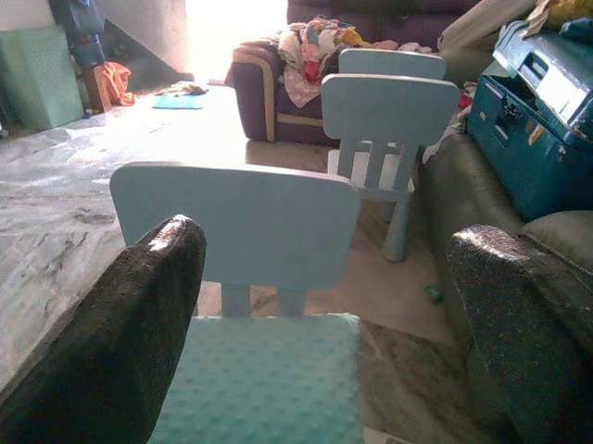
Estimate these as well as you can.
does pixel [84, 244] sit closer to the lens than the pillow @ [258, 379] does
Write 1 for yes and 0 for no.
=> 0
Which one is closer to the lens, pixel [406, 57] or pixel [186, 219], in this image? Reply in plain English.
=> Comparing pixel [406, 57] with pixel [186, 219], the nearer to the camera is pixel [186, 219].
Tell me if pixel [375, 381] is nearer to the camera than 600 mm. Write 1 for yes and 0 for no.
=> 0
